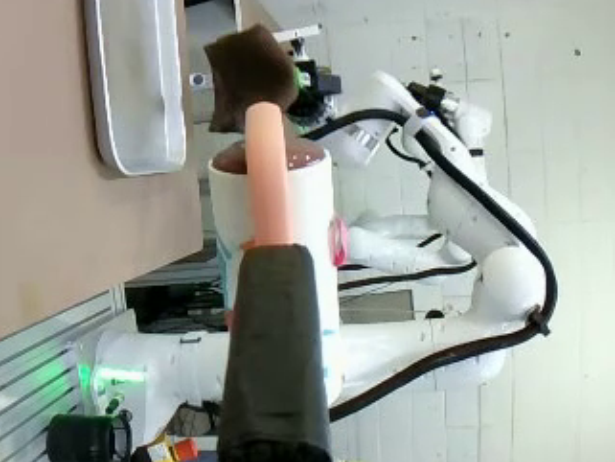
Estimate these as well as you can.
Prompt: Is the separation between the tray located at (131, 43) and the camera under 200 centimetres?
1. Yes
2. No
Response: 1

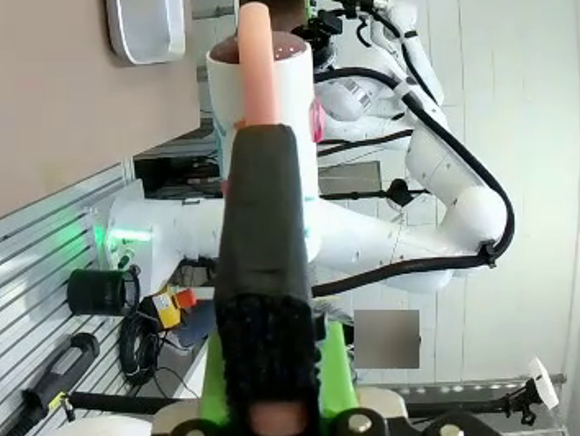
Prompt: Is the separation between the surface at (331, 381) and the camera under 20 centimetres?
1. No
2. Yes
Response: 2

